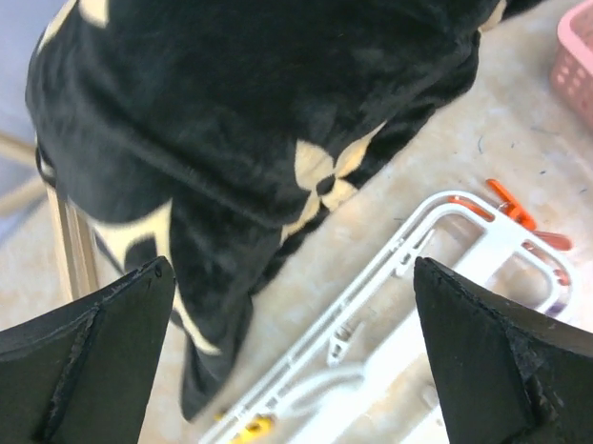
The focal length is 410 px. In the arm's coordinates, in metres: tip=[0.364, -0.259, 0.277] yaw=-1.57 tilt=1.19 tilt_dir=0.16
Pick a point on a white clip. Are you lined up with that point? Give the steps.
White clip: pixel (343, 336)
Going straight down, the gripper lands at: (394, 312)
Error right in the picture ≈ -0.049 m
Error up in the picture ≈ -0.022 m
Picture right, in the arm's axes = (cos(yaw), sin(yaw)) = (cos(-1.57), sin(-1.57)) = (0.001, -1.000)
Picture up, in the arm's axes = (-sin(yaw), cos(yaw)) = (1.000, 0.001)
Move = error right · picture right + error up · picture up = -0.049 · (0.001, -1.000) + (-0.022) · (1.000, 0.001) = (-0.022, 0.049) m
Goal = tip + move = (0.364, -0.259) + (-0.022, 0.049) = (0.342, -0.210) m
Length of the move = √((-0.022)² + 0.049²) = 0.054 m
Lined up (within 0.02 m)? 0.054 ≥ 0.02, so no
